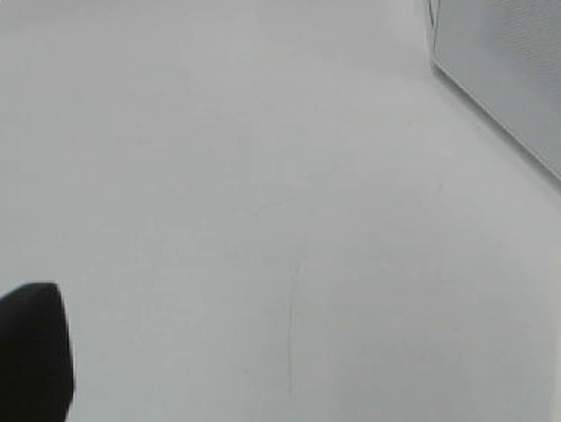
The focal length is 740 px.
### Which object lies further away from the lens, the point at (346, 72) or the point at (503, 51)?
the point at (346, 72)

### What depth would a depth sensor at the camera report for the point at (373, 389)?
about 16.0 inches

### Which is the more distant of the point at (470, 192) and the point at (370, 57)?
the point at (370, 57)

### Tell me the distance between the point at (503, 51) and the point at (346, 72).
about 5.3 inches

### does the point at (413, 186) sit further than 15 inches away from the lens
yes

### From this vantage point, how far off is the point at (111, 177)?
about 20.1 inches

